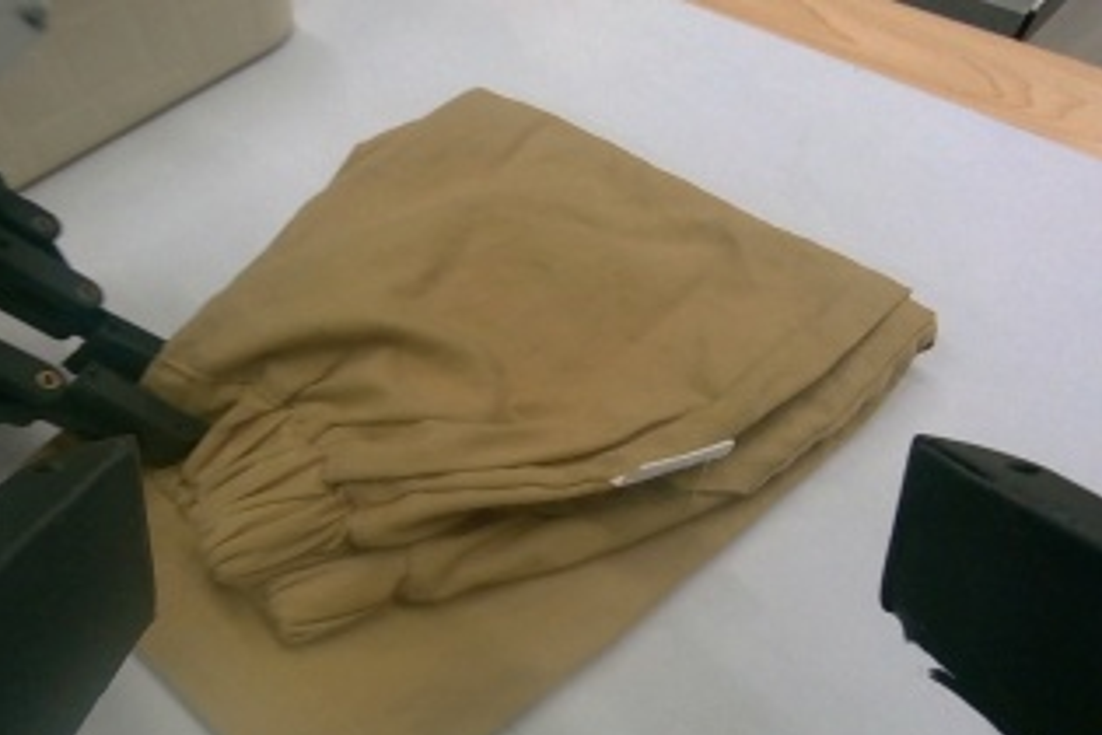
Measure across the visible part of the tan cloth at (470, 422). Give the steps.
Actual span ≈ 21.6 cm
Endpoints: (192, 701), (700, 193)
Span in pixels = √((700 - 192)² + (701 - 193)²) = 718 px
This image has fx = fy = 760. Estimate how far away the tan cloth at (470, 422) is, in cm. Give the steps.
Distance = focal length × actual span / span in pixels = 760 × 21.6 / 718 = 22.9 cm
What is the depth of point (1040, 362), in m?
0.23
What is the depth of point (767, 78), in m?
0.32
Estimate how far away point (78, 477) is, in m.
0.08
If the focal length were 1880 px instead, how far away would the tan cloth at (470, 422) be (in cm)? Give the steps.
Distance = focal length × actual span / span in pixels = 1880 × 21.6 / 718 = 56.6 cm
